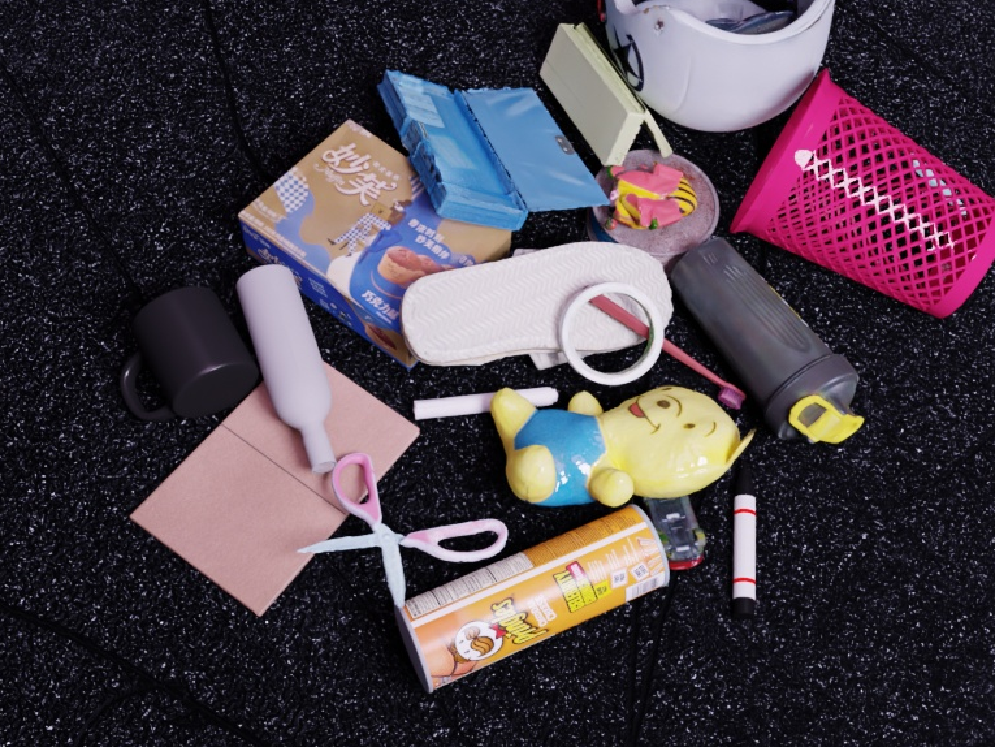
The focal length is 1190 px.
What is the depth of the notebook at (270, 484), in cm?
103.8
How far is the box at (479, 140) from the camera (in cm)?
118.0
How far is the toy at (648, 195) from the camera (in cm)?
116.4
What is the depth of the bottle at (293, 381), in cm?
105.1
